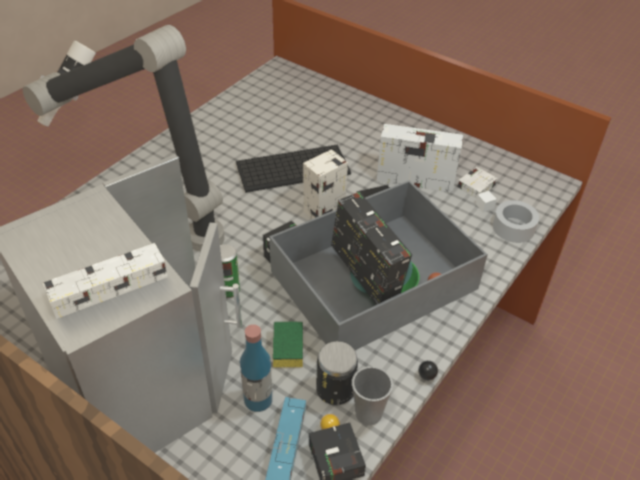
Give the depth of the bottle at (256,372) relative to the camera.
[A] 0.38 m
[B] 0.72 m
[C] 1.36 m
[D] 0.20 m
[C]
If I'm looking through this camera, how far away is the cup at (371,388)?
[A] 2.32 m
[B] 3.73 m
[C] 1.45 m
[C]
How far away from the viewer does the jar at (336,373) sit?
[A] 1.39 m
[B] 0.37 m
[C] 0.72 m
[A]
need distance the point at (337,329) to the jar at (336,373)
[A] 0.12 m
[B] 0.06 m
[A]
